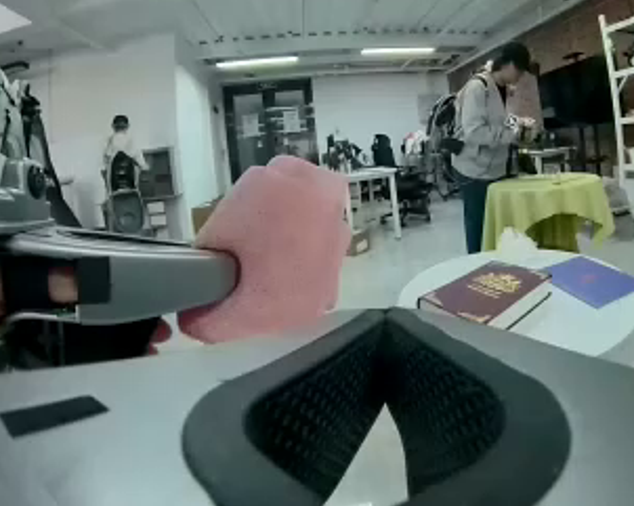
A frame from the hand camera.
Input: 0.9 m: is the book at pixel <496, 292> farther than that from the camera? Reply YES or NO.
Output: NO
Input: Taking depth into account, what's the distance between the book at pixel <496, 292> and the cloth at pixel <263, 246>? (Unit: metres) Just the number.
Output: 0.50
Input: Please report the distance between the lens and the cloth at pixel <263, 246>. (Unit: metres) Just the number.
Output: 0.18
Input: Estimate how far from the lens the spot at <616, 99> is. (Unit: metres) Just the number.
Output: 1.71
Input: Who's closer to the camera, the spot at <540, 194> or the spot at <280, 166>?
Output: spot at <280, 166>
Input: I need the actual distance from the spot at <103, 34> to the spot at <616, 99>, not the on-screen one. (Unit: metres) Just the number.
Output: 5.94
